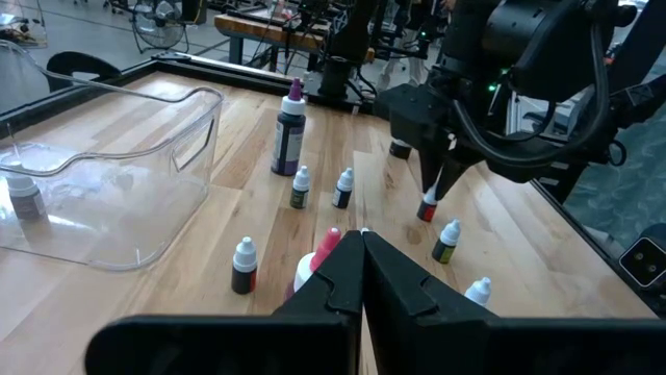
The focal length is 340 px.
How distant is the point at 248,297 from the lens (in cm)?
25.9

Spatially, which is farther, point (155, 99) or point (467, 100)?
point (155, 99)

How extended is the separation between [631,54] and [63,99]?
3.138 feet

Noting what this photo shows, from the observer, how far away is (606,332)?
3.5cm

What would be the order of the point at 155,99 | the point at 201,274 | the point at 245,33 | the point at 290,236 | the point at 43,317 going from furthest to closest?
the point at 245,33, the point at 155,99, the point at 290,236, the point at 201,274, the point at 43,317

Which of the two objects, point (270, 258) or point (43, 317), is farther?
point (270, 258)

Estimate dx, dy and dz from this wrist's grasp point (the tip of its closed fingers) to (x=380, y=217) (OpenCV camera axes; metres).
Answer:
(0.042, 0.012, 0.284)

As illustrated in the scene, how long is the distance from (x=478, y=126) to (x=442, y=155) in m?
0.049

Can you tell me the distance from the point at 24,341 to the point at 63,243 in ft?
0.293

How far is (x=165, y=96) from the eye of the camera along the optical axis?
58.3 cm

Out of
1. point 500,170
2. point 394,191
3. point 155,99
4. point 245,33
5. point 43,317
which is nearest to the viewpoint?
point 43,317

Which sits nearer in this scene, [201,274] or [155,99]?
[201,274]

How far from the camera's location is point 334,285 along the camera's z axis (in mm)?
68

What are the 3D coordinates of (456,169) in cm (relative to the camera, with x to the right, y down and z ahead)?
(12.5, -2.2, 35.0)

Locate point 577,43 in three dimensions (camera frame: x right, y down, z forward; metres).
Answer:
(0.159, -0.097, 0.219)

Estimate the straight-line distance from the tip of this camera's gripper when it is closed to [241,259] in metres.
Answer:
0.162

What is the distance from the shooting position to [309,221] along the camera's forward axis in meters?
0.358

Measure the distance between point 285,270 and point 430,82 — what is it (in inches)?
8.72

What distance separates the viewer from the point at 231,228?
12.73 inches

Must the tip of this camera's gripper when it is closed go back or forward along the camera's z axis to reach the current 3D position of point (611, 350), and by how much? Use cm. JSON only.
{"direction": "back", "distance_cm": 7.4}

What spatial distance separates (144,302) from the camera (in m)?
0.237

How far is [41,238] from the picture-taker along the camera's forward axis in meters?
0.267

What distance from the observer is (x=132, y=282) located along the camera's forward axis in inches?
9.82

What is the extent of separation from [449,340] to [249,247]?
21.9cm

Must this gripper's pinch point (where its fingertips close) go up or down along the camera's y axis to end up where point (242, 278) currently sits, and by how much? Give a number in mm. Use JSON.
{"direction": "down", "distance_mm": 47}

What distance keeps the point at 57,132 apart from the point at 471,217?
0.529 meters

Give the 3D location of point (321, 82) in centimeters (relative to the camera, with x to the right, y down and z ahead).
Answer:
(-3.3, -24.0, 75.0)
